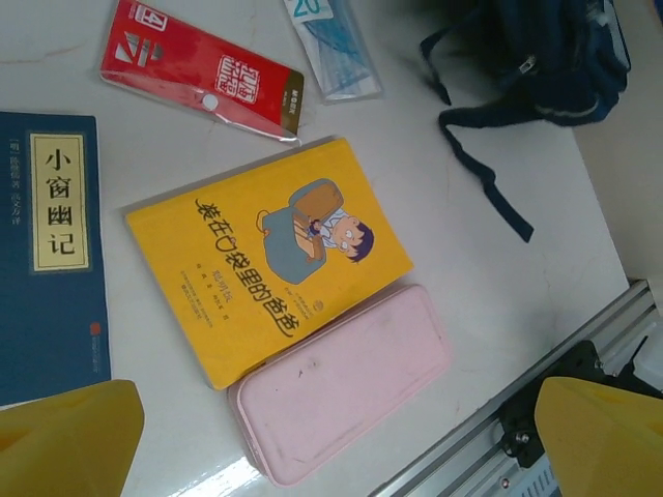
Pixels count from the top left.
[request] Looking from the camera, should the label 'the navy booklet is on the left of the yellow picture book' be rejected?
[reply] no
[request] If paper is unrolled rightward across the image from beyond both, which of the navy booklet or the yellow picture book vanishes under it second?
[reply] the yellow picture book
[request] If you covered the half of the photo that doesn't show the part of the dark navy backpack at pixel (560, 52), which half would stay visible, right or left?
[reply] right
